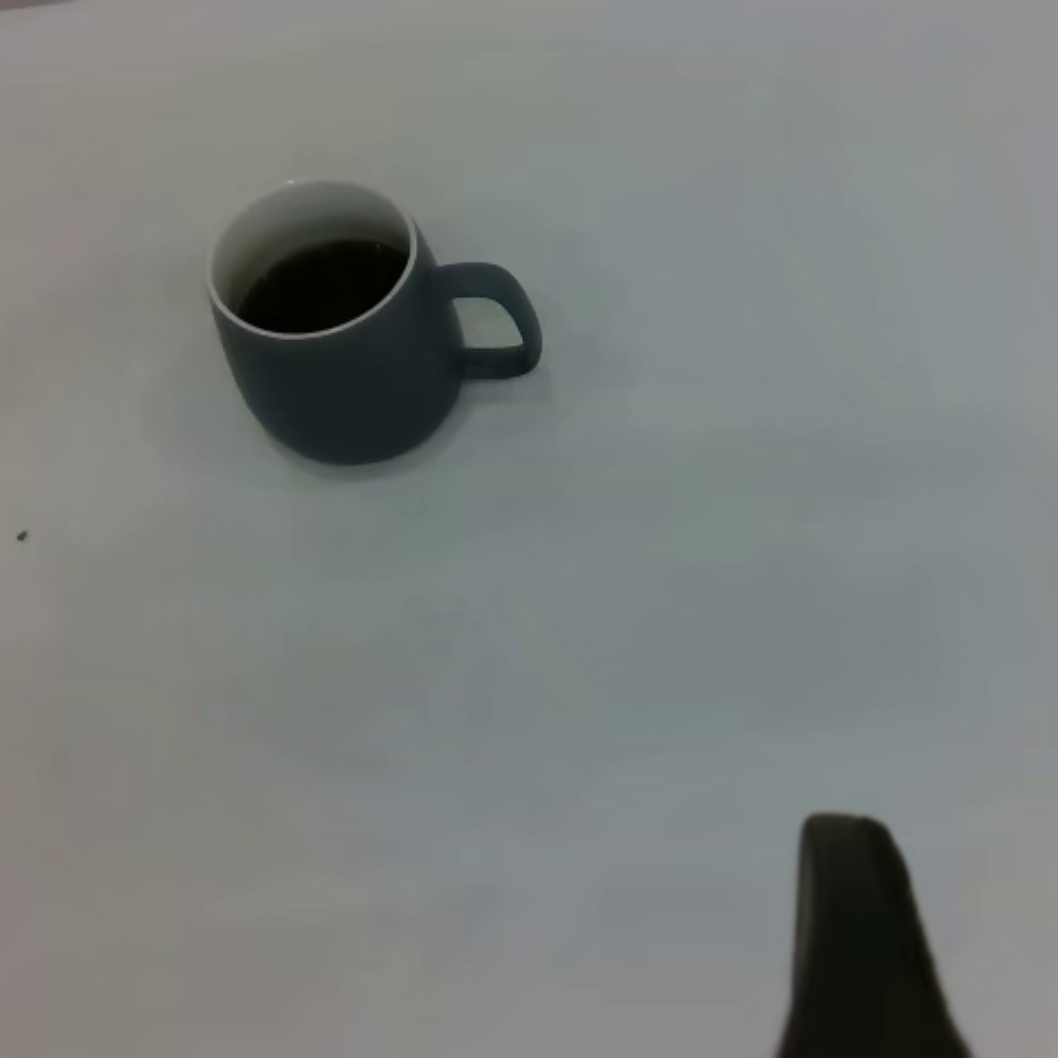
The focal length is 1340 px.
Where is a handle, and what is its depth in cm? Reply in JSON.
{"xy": [461, 281], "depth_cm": 56.5}
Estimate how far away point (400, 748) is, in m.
0.499
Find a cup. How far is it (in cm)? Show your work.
Pixel: (360, 391)
Opposite edges: (281, 187), (437, 427)
Size in pixels = √((437 - 281)² + (427 - 187)²) = 286 px
Physical size ≈ 11.6 cm
Depth = focal length · physical size / size in pixels = 1340 · 11.6 / 286 = 54.3 cm
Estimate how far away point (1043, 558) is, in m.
0.528
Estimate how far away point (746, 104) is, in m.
0.662
